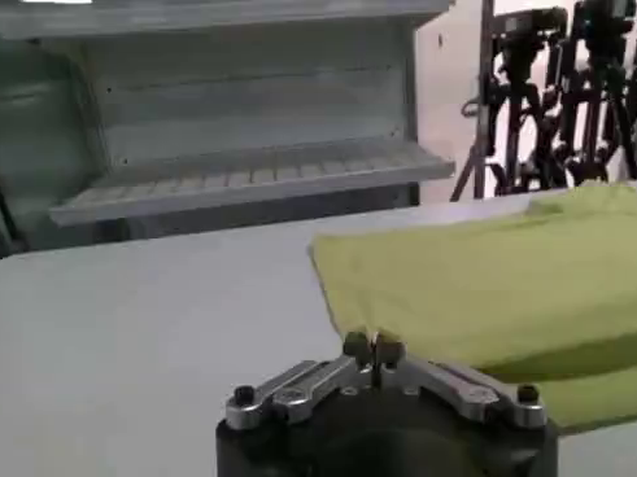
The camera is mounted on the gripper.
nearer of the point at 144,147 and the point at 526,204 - The point at 526,204
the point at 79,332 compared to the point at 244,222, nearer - The point at 79,332
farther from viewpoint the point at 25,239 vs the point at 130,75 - The point at 130,75
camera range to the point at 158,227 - 129.9 centimetres
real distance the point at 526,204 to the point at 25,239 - 89.2 centimetres
